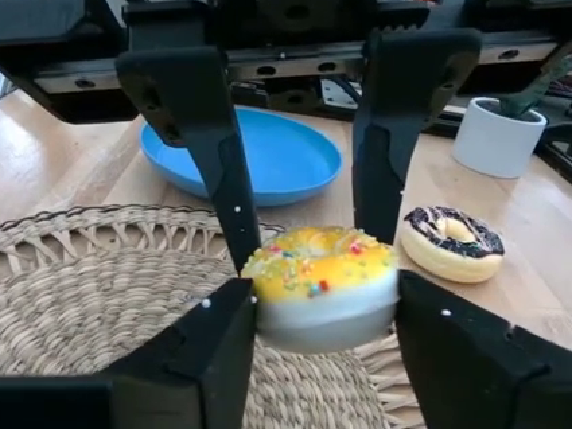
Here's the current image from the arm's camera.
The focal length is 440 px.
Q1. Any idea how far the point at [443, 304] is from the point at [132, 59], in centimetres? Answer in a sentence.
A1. In the real scene, the point at [443, 304] and the point at [132, 59] are separated by 9.9 cm, point to point.

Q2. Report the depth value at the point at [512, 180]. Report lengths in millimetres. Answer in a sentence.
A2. The camera is separated from the point at [512, 180] by 542 mm.

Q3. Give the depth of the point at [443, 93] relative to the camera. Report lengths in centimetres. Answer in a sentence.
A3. Relative to the camera, the point at [443, 93] sits at a depth of 13.8 cm.

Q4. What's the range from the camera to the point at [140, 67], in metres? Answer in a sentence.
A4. In camera coordinates, the point at [140, 67] has a depth of 0.119 m.

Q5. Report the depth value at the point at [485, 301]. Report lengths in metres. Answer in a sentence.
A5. The estimated depth of the point at [485, 301] from the camera is 0.325 m.

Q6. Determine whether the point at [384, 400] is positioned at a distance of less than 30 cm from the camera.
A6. yes

